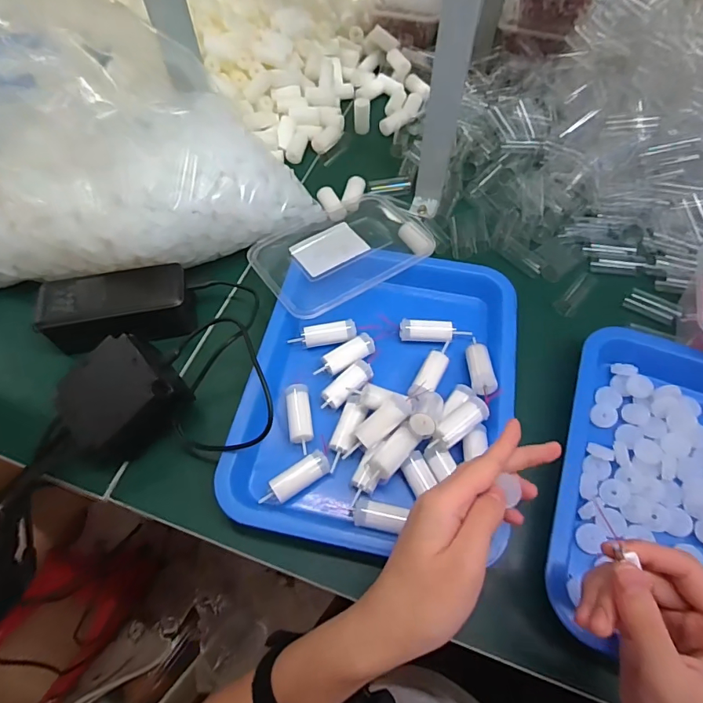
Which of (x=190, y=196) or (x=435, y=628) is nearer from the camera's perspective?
(x=435, y=628)

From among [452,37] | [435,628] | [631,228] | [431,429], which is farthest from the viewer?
[631,228]

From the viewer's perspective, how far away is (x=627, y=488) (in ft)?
1.173

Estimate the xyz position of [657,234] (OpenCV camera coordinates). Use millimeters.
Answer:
(324, -124, 479)

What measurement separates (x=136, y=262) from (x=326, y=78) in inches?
15.77

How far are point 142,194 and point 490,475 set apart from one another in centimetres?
36.4

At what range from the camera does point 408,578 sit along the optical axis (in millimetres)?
241

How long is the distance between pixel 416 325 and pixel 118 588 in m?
0.791

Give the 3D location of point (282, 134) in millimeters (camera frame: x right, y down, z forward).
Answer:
(-90, -280, 583)

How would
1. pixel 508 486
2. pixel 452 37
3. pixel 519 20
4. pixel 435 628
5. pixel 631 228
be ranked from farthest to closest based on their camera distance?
pixel 519 20, pixel 631 228, pixel 452 37, pixel 508 486, pixel 435 628

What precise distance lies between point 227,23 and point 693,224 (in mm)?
588

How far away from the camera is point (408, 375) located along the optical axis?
1.360 feet

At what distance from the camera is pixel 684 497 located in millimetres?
358

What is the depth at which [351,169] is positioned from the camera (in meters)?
0.559

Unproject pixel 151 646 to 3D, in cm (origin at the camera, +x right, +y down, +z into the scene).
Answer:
(-35.4, 52.2, 79.8)

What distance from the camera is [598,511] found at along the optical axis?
1.156 ft

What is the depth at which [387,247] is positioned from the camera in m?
0.468

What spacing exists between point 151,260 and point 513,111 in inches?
18.43

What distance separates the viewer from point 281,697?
27.8cm

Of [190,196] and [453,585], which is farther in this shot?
[190,196]

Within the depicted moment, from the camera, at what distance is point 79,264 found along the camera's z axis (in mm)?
421

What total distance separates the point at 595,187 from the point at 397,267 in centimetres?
26.5
